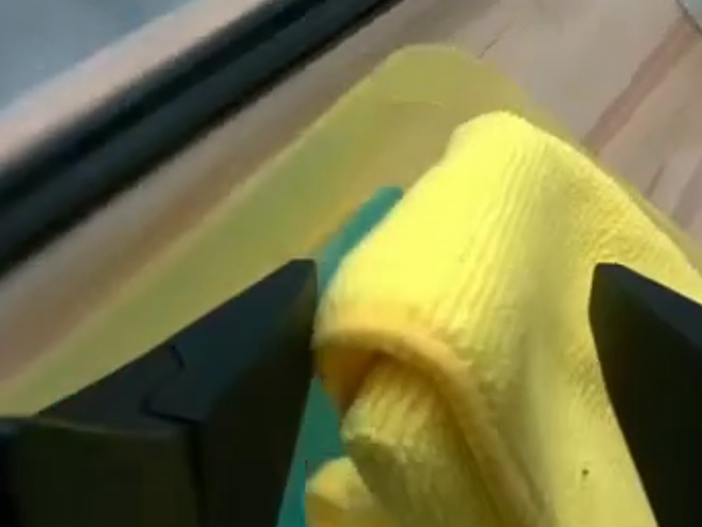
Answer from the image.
left-right and up-down from the tool axis to the yellow towel seen at (491, 458) - 0.2cm to the right, then 1.2cm down
the yellow towel seen at (491, 458) z-depth - 9.2cm
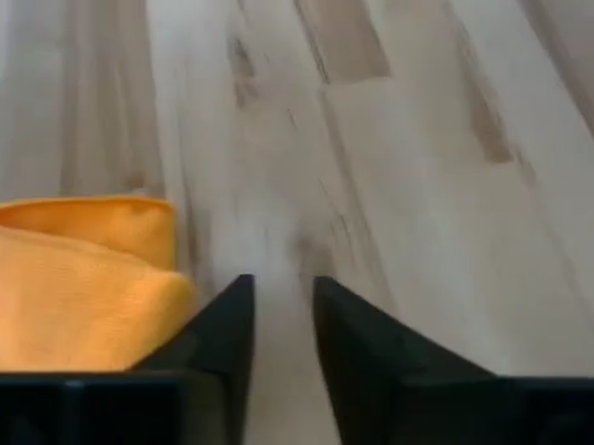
the orange towel seen at (24, 286) z-depth - 15.2cm
